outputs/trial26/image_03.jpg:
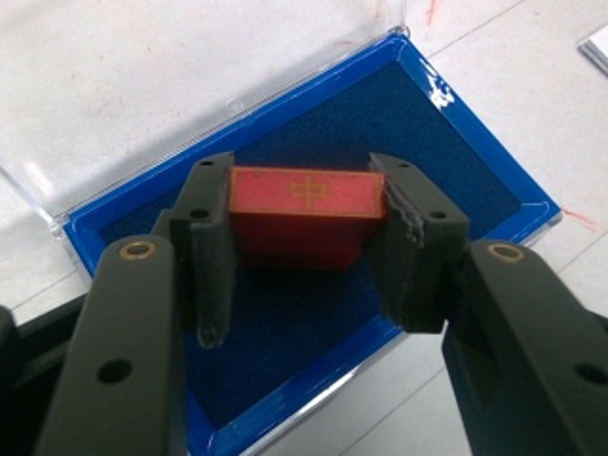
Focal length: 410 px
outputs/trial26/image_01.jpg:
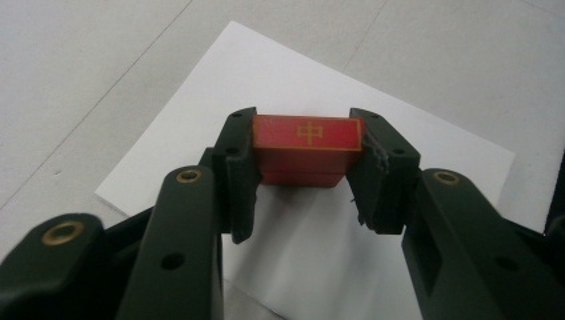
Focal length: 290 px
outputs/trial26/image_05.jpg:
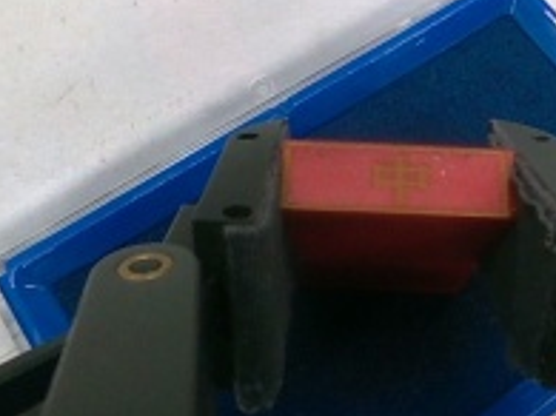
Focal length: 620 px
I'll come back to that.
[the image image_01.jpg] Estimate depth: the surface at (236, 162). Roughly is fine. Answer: 8 cm
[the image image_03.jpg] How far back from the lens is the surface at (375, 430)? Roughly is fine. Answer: 12 cm
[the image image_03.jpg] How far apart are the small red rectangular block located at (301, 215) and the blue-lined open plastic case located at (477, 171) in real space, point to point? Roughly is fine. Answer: 7 cm
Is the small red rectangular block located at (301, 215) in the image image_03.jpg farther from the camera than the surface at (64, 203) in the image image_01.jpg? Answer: No
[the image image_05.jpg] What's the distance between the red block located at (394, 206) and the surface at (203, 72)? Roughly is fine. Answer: 8 cm
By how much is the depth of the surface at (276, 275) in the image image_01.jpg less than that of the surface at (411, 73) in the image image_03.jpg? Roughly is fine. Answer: 4 cm
